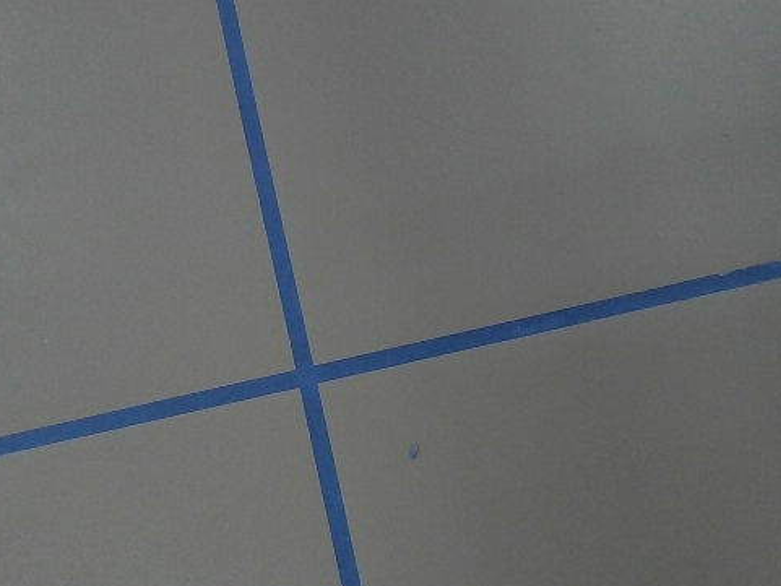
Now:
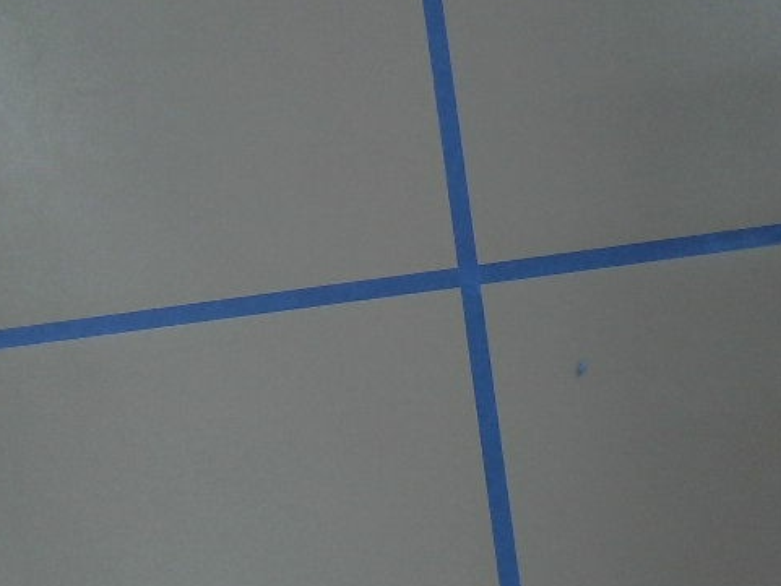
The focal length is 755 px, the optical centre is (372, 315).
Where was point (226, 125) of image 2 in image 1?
[74, 257]
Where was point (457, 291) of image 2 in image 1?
[296, 391]
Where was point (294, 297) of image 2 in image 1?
[147, 411]
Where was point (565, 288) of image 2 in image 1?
[394, 380]
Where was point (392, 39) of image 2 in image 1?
[220, 169]
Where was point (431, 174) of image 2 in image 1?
[265, 287]
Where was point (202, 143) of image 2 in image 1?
[52, 275]
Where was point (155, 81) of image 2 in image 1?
[4, 222]
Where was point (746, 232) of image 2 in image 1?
[546, 317]
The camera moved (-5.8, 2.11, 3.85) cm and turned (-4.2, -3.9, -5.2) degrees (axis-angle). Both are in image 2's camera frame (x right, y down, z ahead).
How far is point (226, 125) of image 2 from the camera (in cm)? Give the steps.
Match in image 1: (74, 257)
Lens distortion: small
Corrected for the turn = (74, 257) rotated by (4.2, 3.9, 5.2) degrees = (138, 179)
Parallax in x = 138 - 226 = -88 px
Pixels from centre = 138 - 372 = -234 px
Depth = (focal length * move right - pixels from centre * move ahead) / parallax = (755 * (-5.8) - (-234) * 3.85) / (-88) = (-4379 - (-900.9)) / (-88) = -3478.1 / (-88) = 39.5 cm
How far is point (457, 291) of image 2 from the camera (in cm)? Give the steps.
Match in image 1: (296, 391)
Lens distortion: small
Corrected for the turn = (296, 391) rotated by (4.2, 3.9, 5.2) degrees = (344, 330)
Parallax in x = 344 - 457 = -113 px
Pixels from centre = 344 - 372 = -28 px
Depth = (focal length * move right - pixels from centre * move ahead) / parallax = (755 * (-5.8) - (-28) * 3.85) / (-113) = (-4379 - (-107.8)) / (-113) = -4271.2 / (-113) = 37.8 cm
